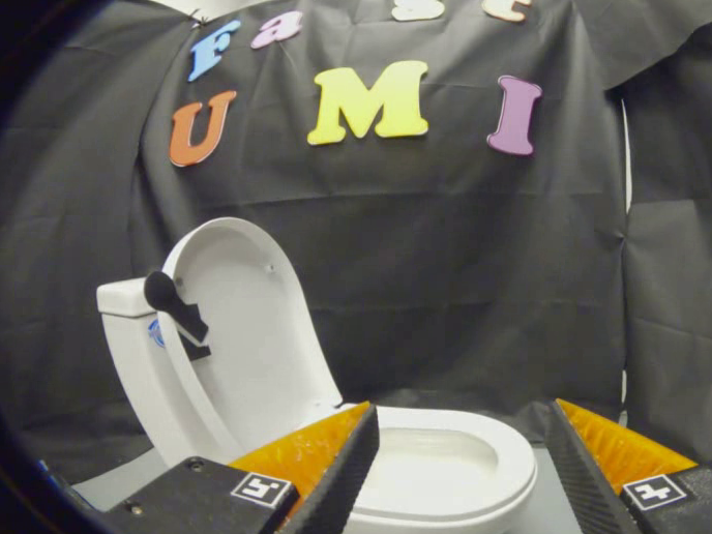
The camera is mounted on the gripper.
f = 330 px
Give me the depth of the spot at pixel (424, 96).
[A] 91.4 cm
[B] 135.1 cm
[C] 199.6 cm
[A]
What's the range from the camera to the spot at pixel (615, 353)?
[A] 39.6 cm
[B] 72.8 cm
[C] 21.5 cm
[B]
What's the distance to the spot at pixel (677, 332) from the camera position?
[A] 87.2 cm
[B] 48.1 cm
[B]
